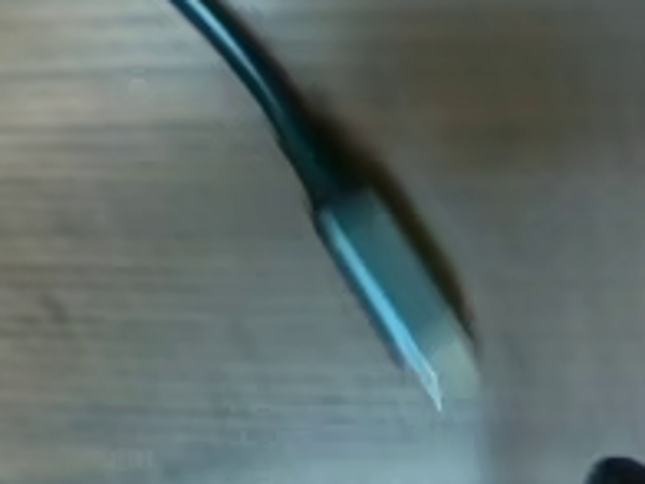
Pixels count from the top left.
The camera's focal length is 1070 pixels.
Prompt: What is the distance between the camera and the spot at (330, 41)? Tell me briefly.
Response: About 15.0 cm.

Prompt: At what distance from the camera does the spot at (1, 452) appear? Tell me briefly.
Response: Estimated at 17.1 cm.

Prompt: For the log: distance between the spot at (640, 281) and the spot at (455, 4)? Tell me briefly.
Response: Somewhere around 4.5 cm.

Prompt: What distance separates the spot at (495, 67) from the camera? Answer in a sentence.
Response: The camera is 15.0 cm from the spot at (495, 67).

